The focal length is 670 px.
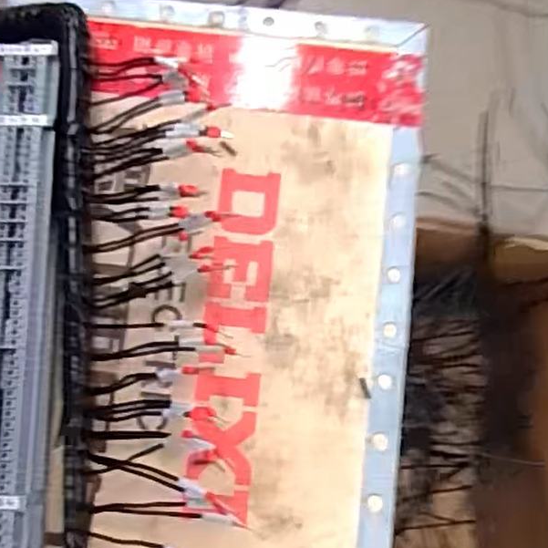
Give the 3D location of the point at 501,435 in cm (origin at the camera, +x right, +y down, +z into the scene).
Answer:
(23.3, 17.0, 72.6)

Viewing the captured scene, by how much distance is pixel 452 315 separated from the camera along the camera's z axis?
2.689ft

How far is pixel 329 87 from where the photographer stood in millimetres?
514

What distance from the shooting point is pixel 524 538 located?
2.086 feet

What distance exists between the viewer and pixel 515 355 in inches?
30.50

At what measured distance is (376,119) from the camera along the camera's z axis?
1.678 feet

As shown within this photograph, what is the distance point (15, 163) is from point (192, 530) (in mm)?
269

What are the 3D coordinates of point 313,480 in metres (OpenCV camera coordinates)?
(0.023, 0.136, 0.445)

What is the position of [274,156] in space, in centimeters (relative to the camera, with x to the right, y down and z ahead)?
(-0.3, -8.6, 49.7)

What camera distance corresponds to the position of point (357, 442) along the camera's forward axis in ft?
1.487

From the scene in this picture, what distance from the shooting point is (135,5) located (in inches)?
20.54

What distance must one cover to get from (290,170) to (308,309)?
105mm

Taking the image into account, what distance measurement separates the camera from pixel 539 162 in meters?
0.938

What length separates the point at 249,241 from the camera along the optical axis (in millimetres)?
482
